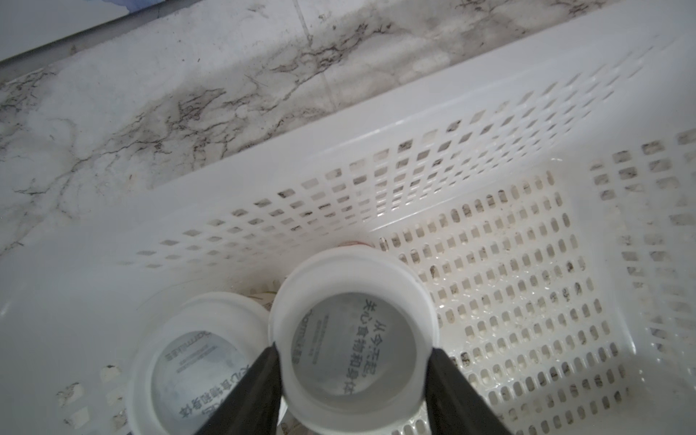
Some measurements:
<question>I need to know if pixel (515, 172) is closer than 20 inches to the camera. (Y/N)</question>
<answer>Y.</answer>
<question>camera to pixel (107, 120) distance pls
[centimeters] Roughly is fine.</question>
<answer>19 centimeters.</answer>
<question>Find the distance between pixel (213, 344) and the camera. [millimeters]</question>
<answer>105 millimeters.</answer>
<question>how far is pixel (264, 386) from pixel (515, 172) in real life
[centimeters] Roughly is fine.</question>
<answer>20 centimeters.</answer>
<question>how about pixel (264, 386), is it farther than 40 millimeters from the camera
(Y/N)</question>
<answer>Y.</answer>
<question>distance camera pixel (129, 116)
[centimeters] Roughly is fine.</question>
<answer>19 centimeters.</answer>
